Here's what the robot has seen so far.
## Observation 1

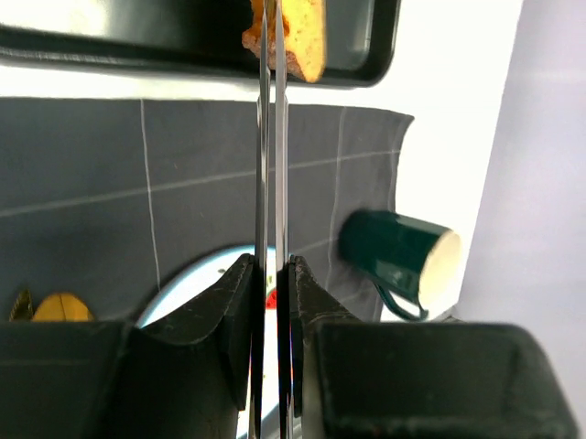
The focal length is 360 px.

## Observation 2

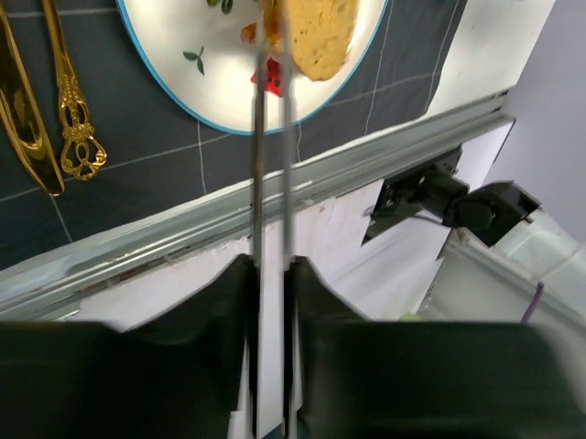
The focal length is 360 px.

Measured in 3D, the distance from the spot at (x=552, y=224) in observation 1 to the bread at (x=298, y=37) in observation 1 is 25 in.
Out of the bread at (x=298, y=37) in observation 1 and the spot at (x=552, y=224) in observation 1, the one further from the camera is the spot at (x=552, y=224) in observation 1.
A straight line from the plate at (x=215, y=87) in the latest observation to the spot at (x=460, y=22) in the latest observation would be 12 in long.
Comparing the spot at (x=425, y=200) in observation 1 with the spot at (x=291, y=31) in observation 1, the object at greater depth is the spot at (x=425, y=200) in observation 1.
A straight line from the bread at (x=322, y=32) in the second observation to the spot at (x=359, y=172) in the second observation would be 9 in long.
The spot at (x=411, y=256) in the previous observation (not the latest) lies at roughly 13 in from the camera.
